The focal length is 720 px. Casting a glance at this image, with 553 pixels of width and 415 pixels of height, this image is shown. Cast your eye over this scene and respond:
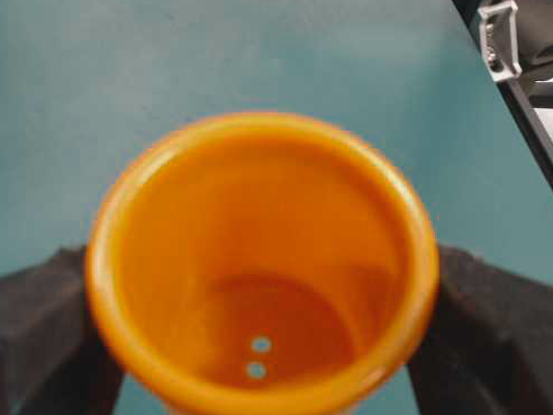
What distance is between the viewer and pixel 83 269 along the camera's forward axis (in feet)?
0.395

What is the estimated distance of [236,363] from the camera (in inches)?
6.51

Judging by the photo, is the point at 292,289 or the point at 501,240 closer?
the point at 292,289

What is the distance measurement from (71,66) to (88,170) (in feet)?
0.182

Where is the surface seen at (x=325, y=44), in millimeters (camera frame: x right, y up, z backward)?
(24, 79, -349)

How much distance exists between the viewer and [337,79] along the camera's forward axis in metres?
0.341

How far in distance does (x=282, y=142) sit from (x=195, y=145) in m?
0.017

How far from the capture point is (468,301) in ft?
0.349

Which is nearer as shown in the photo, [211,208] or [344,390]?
[344,390]

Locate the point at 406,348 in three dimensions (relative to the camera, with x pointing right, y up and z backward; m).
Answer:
(0.020, -0.022, -0.113)

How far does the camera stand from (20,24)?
0.341m

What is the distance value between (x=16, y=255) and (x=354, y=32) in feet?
0.624

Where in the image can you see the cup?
(261, 288)

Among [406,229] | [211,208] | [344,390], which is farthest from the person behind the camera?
[211,208]

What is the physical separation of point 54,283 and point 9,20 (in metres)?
0.268

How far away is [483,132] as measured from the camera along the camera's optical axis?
1.099 feet

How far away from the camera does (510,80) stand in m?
0.356

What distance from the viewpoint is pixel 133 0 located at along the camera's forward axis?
35.1 cm
